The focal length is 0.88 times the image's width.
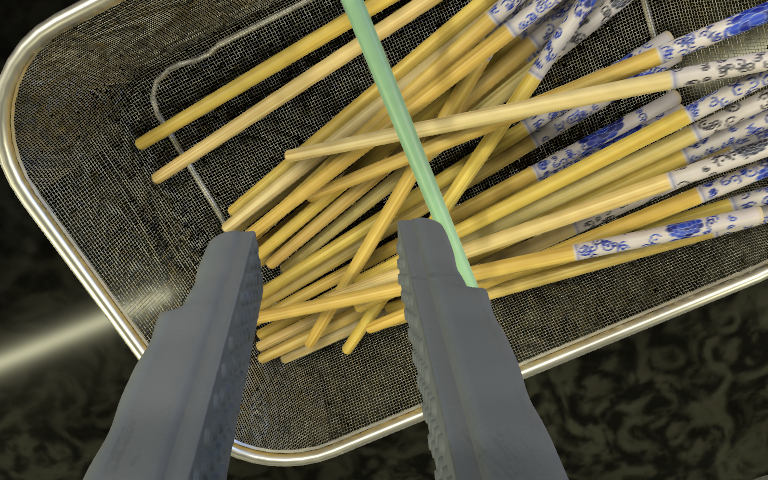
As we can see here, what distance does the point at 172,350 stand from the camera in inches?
4.52

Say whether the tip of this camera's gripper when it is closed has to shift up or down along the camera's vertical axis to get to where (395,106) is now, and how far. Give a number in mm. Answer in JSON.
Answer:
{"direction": "up", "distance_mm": 57}

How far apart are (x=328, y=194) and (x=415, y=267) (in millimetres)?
208

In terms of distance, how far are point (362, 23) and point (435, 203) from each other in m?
0.079

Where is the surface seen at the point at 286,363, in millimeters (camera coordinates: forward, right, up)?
(418, -60, -76)

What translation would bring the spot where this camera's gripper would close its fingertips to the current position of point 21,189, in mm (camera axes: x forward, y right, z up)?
(111, -136, 25)

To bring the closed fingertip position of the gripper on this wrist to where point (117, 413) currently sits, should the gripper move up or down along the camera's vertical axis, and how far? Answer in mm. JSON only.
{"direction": "down", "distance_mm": 22}

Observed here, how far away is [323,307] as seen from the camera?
0.346 meters

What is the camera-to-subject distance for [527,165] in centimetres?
36.5

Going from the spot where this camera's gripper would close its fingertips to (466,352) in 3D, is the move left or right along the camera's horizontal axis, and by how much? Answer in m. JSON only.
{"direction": "right", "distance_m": 0.027}

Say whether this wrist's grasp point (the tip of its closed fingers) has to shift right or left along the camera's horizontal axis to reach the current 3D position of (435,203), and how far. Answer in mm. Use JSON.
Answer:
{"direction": "right", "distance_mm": 35}

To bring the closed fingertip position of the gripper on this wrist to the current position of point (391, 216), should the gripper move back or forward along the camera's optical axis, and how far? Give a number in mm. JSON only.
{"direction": "forward", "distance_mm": 175}

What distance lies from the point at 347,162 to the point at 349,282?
0.212 ft

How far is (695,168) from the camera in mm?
293

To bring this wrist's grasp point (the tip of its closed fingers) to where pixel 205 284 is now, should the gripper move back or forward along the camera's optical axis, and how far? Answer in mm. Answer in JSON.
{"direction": "back", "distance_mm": 30}

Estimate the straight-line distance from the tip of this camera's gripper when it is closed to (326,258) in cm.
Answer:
20.0

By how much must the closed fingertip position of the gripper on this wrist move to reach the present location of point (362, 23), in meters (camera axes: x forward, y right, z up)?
(0.086, 0.005, 0.085)

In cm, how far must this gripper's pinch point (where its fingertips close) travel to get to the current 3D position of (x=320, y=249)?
20.1

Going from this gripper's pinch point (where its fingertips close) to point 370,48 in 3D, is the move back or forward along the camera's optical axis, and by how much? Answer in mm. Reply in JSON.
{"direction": "forward", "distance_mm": 90}

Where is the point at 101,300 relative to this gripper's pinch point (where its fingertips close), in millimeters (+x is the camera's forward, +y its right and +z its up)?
(134, -112, -23)
